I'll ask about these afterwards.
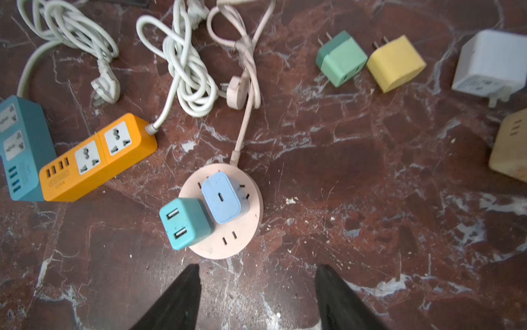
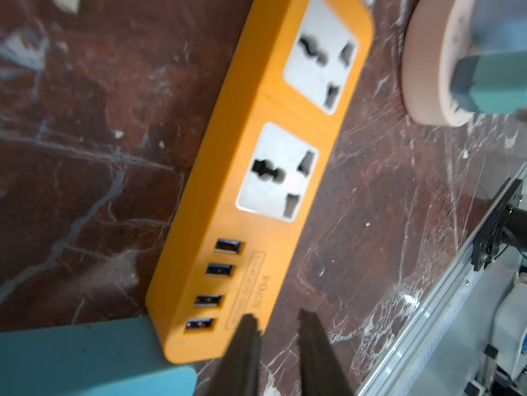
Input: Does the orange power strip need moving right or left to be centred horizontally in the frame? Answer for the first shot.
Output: Right
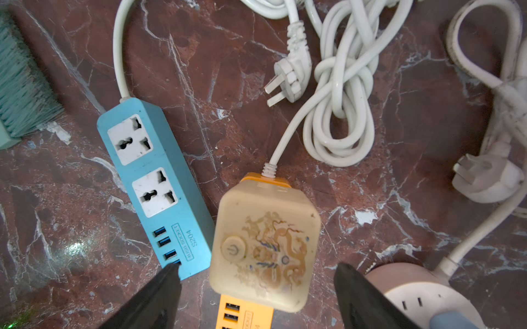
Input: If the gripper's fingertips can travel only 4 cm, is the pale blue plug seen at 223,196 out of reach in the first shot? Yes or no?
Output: Yes
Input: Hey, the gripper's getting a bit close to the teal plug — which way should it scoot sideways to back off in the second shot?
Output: Left
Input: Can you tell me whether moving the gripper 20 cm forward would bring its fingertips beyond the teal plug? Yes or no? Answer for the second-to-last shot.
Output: Yes
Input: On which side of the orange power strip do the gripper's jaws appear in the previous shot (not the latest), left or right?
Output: Left
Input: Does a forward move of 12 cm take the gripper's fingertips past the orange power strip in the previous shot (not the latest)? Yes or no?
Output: Yes
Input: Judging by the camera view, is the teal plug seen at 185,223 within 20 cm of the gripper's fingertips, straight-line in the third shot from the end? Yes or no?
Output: Yes
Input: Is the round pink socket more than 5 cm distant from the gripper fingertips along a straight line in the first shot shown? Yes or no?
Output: Yes
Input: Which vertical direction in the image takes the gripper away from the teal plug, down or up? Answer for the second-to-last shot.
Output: Down
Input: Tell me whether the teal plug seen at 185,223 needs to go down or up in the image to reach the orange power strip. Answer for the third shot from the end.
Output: Up
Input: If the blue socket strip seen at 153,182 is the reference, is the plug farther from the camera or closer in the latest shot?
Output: Closer
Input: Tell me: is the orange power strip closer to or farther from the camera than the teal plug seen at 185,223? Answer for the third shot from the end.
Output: Farther
